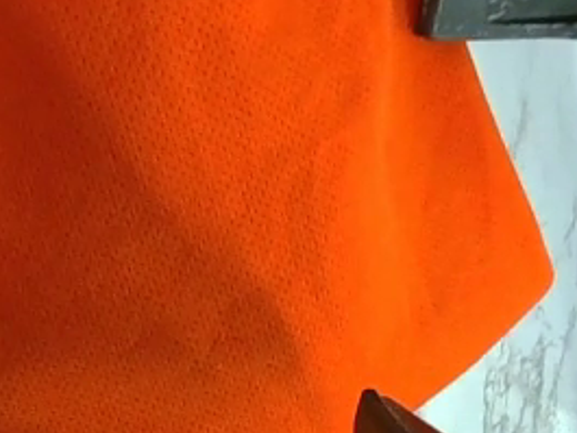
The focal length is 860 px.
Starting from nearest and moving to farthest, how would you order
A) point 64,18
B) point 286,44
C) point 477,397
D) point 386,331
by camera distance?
point 64,18, point 286,44, point 386,331, point 477,397

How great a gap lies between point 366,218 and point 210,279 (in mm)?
35

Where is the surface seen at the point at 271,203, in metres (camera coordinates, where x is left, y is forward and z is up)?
(0.003, 0.153, 0.002)

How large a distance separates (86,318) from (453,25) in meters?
0.097

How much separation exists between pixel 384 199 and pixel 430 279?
1.15 inches

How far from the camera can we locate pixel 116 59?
0.134m

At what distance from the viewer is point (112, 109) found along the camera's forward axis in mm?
136

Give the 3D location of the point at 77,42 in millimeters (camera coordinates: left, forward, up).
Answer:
(33, 131, 27)

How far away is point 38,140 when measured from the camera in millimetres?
134

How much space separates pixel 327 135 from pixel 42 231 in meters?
0.054

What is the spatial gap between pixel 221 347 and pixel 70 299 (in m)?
0.030

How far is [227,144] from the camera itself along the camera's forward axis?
14.6 centimetres

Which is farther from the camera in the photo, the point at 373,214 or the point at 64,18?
the point at 373,214

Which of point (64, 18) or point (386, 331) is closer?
point (64, 18)

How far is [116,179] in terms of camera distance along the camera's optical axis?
0.140 meters

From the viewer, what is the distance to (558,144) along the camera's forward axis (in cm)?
42.5

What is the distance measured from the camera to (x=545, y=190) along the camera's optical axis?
1.372 ft

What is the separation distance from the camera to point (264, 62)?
14.8 centimetres

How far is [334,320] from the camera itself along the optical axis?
166 mm

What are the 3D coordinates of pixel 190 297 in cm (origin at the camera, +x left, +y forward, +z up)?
(1.8, 15.1, -1.4)

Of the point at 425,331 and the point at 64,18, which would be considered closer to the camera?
the point at 64,18

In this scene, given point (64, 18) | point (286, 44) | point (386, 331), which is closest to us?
point (64, 18)
